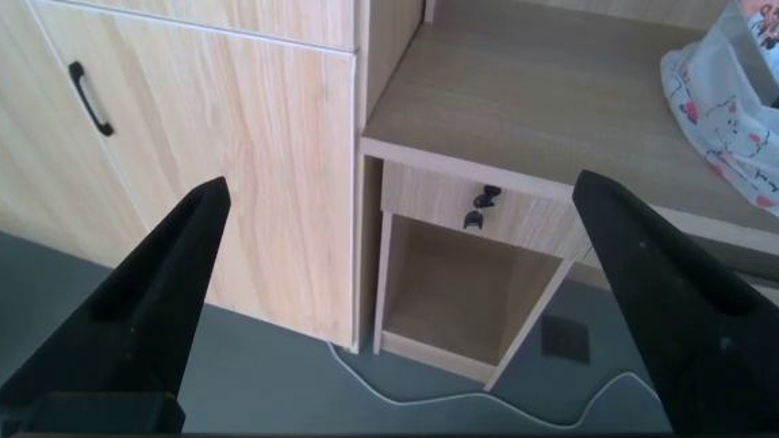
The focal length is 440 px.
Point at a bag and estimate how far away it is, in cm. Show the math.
Location: (720, 87)
Endpoints: (694, 146), (771, 106)
Apparent size = sqrt((771 - 694)^2 + (146 - 106)^2) = 87 px
Actual size ≈ 9.9 cm
Distance from the camera = focal length * actual size / apparent size = 440 * 9.9 / 87 = 50.1 cm
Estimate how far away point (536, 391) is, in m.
1.056
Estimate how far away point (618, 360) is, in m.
1.095
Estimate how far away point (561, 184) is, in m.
0.510
